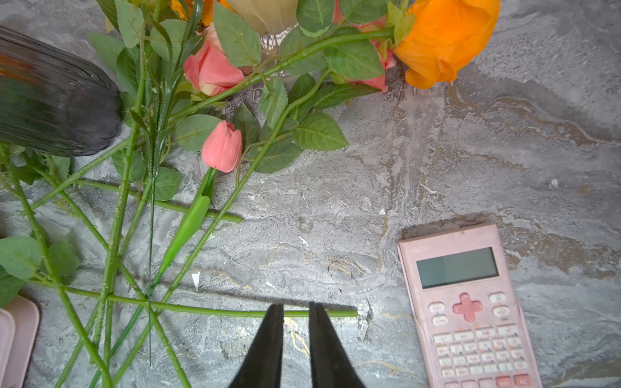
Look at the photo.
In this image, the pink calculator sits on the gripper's right.
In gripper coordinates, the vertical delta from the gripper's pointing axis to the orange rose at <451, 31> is 4 inches up.
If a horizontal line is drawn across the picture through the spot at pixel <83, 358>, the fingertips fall above it.
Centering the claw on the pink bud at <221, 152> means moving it 3 inches to the left and 1 inch up.
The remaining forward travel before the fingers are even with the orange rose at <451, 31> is 5 inches.
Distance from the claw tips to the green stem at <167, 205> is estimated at 8 inches.
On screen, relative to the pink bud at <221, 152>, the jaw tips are lower.
